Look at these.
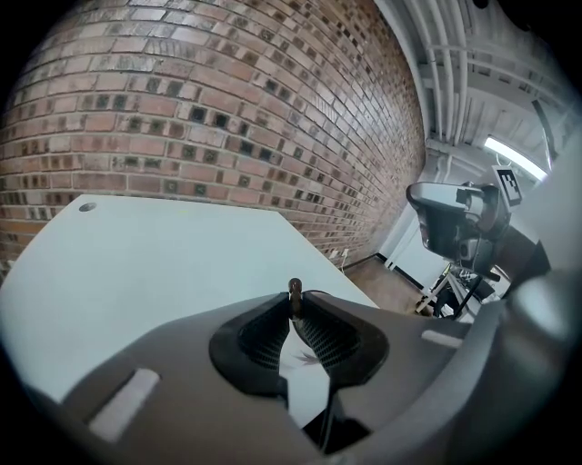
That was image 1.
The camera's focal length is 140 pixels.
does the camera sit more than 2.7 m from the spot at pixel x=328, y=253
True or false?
False
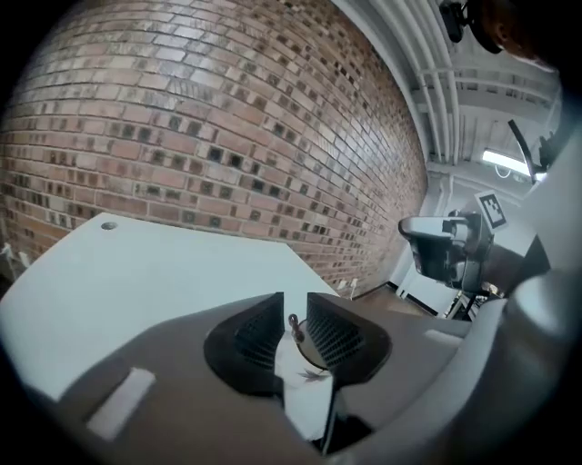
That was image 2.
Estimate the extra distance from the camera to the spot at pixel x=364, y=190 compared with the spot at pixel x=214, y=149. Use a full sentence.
The depth offset of the spot at pixel x=364, y=190 relative to the spot at pixel x=214, y=149 is 0.50 m.
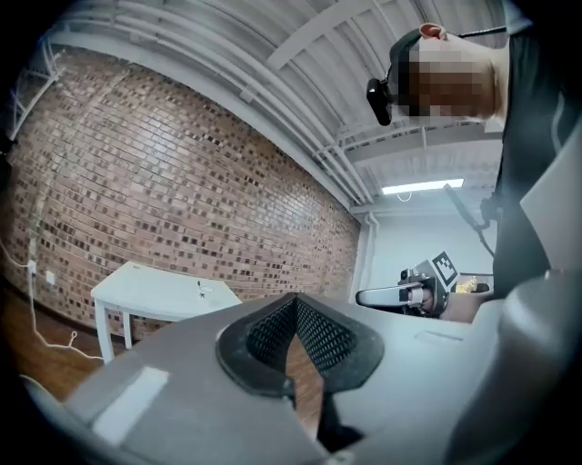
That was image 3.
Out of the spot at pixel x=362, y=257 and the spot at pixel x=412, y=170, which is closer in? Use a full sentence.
Comparing the spot at pixel x=362, y=257 with the spot at pixel x=412, y=170, the nearer to the camera is the spot at pixel x=412, y=170.
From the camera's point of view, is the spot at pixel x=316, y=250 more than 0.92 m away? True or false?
True
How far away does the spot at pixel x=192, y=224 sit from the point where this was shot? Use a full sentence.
The camera is separated from the spot at pixel x=192, y=224 by 0.96 m.
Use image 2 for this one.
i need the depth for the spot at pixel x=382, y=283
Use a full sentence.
Seen from the camera, the spot at pixel x=382, y=283 lies at a depth of 2.29 m.
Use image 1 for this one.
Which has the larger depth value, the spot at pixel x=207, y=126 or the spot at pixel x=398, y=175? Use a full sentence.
Between the spot at pixel x=398, y=175 and the spot at pixel x=207, y=126, the one that lies farther from the camera is the spot at pixel x=398, y=175.
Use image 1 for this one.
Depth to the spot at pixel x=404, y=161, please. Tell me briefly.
The spot at pixel x=404, y=161 sits 1.26 m from the camera.
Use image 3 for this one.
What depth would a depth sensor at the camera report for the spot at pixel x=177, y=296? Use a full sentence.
The depth at the spot at pixel x=177, y=296 is 0.57 m.
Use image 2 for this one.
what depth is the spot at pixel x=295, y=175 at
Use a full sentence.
The distance between the lens and the spot at pixel x=295, y=175 is 0.59 m.
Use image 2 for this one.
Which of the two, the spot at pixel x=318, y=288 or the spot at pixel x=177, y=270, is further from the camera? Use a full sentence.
Depth comparison of the spot at pixel x=318, y=288 and the spot at pixel x=177, y=270: the farther is the spot at pixel x=318, y=288.
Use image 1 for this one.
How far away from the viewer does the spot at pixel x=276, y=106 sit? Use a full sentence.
The distance from the camera to the spot at pixel x=276, y=106 comes out to 0.39 m.
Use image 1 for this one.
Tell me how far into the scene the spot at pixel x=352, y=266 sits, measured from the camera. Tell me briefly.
The spot at pixel x=352, y=266 sits 2.05 m from the camera.
